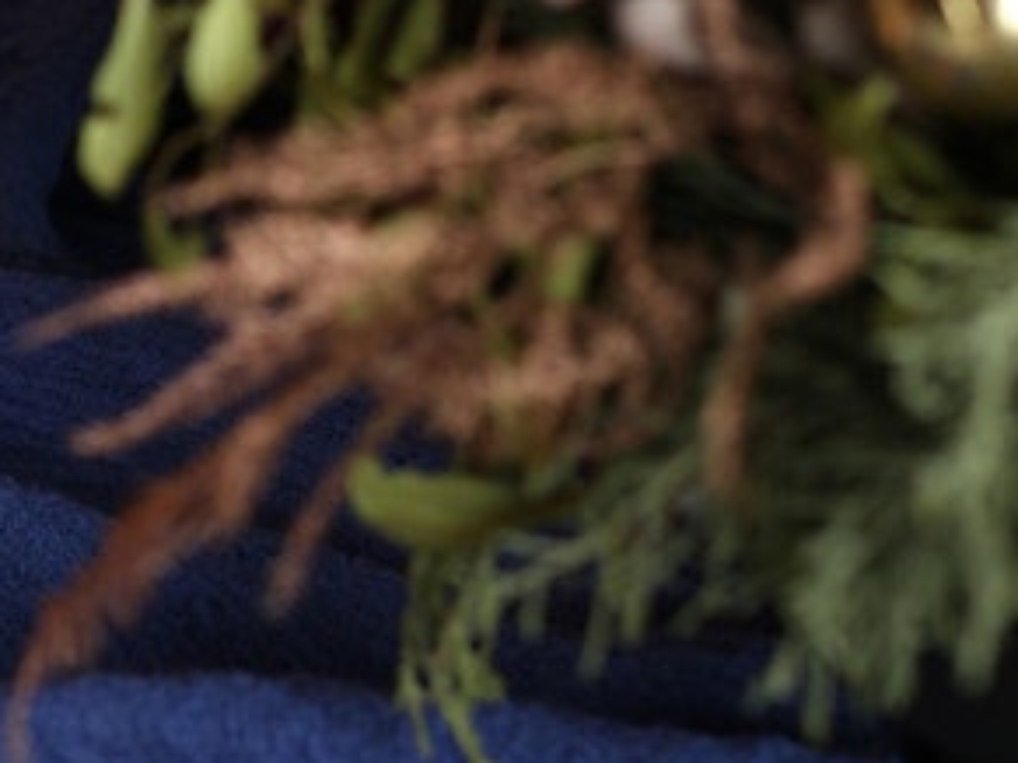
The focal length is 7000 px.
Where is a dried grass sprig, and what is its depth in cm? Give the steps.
Location: (467, 299)
Endpoints: (26, 649), (823, 131)
Span in the image = √((823 − 26)² + (649 − 131)²) = 951 px
Actual span ≈ 11.8 cm
Depth = focal length × actual span ÷ span in the image = 7000 × 11.8 ÷ 951 = 86.9 cm
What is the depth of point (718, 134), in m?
0.877
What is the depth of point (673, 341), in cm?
86.7
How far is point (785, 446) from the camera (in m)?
0.878
